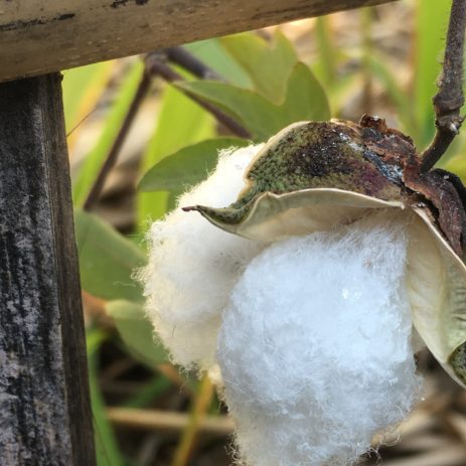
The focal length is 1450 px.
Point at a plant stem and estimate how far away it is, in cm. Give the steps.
Pixel: (118, 142)
Edges: (87, 209), (148, 73)
Size in the image = √((148 - 87)² + (209 - 73)²) = 149 px
True size ≈ 3.7 cm
Depth = focal length × true size / size in the image = 1450 × 3.7 / 149 = 36.0 cm
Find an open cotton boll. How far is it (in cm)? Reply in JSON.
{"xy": [318, 352], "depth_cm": 21.3}
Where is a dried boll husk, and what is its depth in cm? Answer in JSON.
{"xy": [358, 187], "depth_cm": 21.6}
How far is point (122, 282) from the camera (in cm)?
32.0
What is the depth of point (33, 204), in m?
0.229
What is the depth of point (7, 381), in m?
0.239
